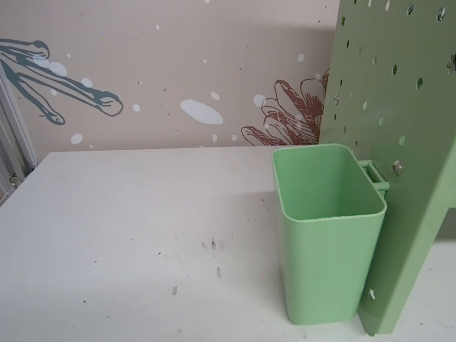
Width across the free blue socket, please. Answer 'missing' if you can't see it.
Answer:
missing
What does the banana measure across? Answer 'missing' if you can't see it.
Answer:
missing
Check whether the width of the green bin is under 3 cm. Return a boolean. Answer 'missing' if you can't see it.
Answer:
False
